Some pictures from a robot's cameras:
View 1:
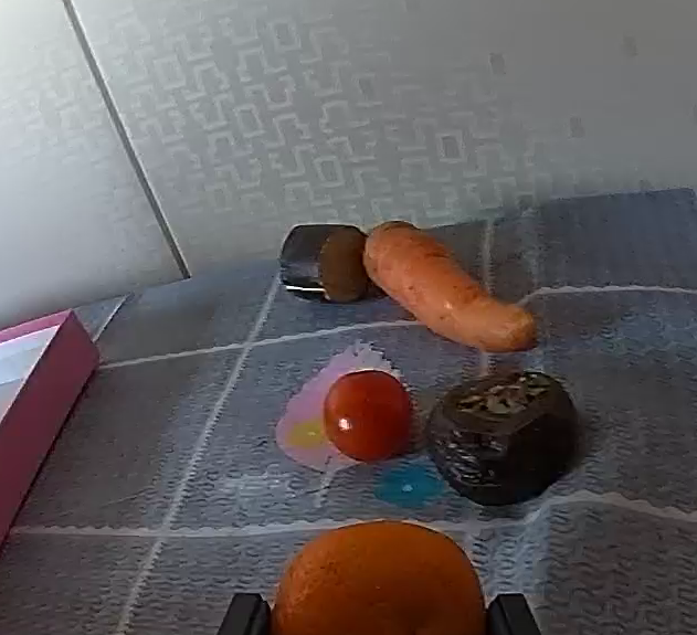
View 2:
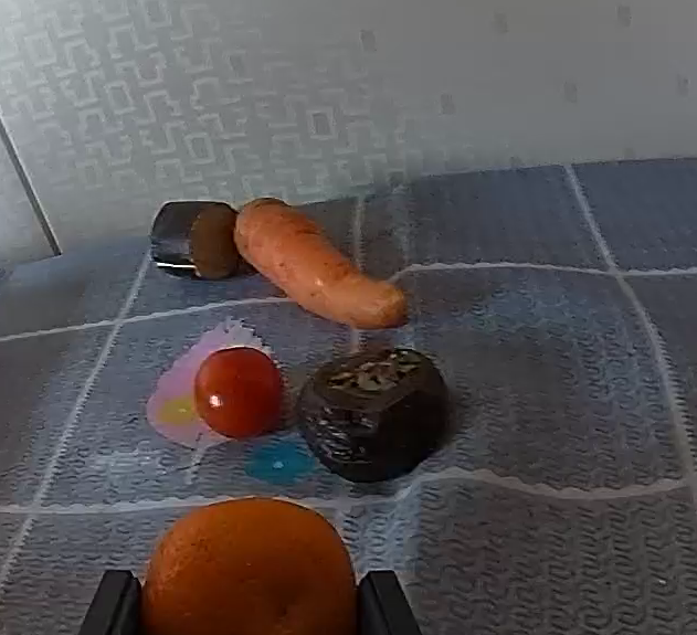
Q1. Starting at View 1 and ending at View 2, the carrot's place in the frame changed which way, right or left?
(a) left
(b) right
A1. (a)

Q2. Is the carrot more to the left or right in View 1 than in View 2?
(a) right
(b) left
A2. (a)

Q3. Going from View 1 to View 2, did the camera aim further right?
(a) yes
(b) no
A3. (a)

